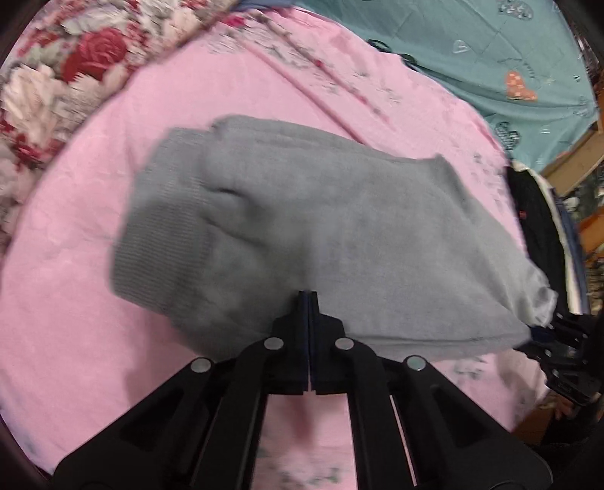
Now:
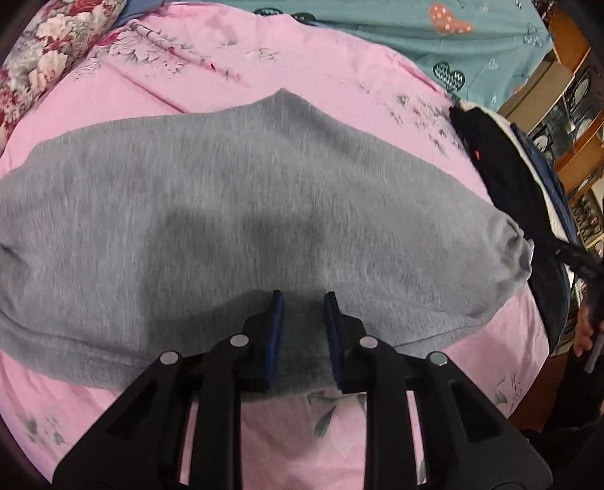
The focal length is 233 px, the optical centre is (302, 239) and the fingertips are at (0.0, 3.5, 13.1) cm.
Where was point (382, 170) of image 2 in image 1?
[481, 228]
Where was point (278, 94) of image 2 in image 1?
[436, 157]
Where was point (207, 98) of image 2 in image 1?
[366, 129]
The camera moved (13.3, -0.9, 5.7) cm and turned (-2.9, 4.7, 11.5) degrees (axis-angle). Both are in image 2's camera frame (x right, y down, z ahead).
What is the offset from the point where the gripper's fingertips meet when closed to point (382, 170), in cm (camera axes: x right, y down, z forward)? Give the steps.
Same point in image 1: (481, 228)
Lens distortion: too large to triangulate
Estimated depth: about 19.7 cm
Right of the camera: about 7.3 cm
Down from the camera: about -6.3 cm
Offset = (right, down, depth) - fingertips = (7.3, -6.3, 19.7) - (0.0, 3.5, 13.1) = (7.3, -9.8, 6.6) cm
Between the fingers? no
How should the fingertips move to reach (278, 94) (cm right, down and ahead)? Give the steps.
Same point in image 1: (436, 157)
Lens distortion: too large to triangulate
Estimated depth: about 17.3 cm
Right of the camera: about -2.1 cm
Down from the camera: about -12.7 cm
Offset = (right, down, depth) - fingertips = (-2.1, -12.7, 17.3) - (0.0, 3.5, 13.1) = (-2.1, -16.2, 4.2) cm
Between the fingers? no
